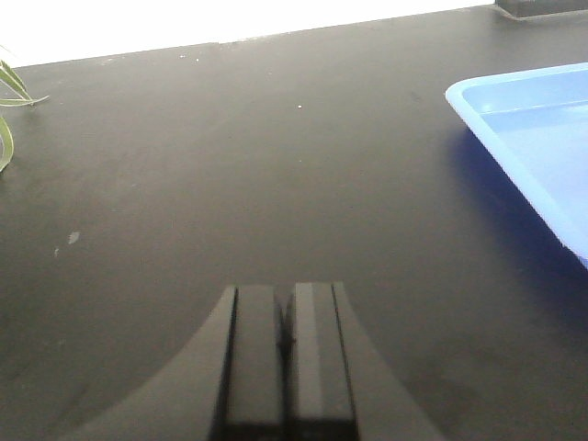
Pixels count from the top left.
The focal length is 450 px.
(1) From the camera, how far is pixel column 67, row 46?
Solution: Roughly 75.0 cm from the viewpoint.
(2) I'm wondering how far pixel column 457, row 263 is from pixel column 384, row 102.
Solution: I get 24.8 cm.
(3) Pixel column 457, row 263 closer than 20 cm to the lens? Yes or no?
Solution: no
